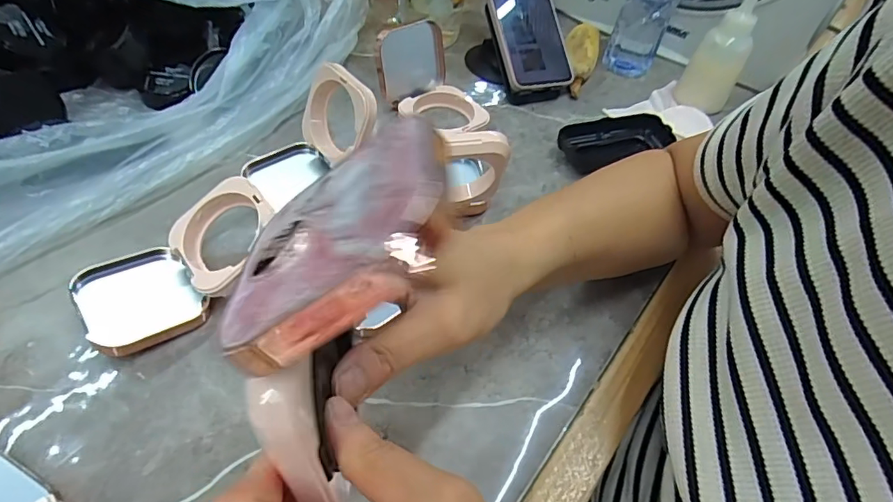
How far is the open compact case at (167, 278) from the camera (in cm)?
36.2
